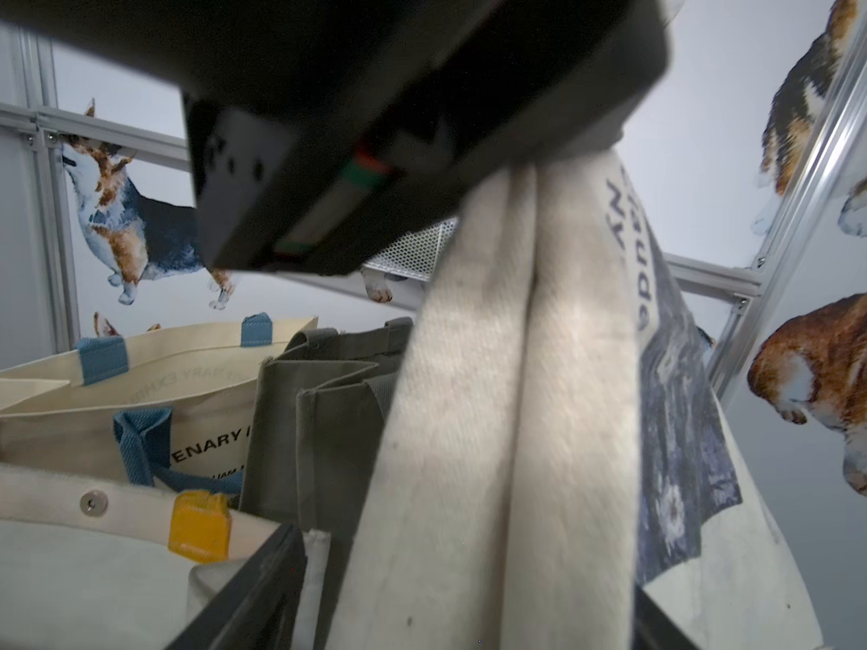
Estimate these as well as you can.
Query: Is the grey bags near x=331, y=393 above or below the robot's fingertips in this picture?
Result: In the picture, the grey bags near x=331, y=393 is above the robot's fingertips.
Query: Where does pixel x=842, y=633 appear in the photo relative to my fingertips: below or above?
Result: In the photo, pixel x=842, y=633 is below the fingertips.
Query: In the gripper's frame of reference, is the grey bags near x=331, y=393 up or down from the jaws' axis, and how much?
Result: It's 7.6 cm down in the gripper's frame.
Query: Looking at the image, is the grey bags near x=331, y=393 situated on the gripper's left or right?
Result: Hmm, left.
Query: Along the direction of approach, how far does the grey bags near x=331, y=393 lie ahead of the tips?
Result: Looks like 16.4 cm.
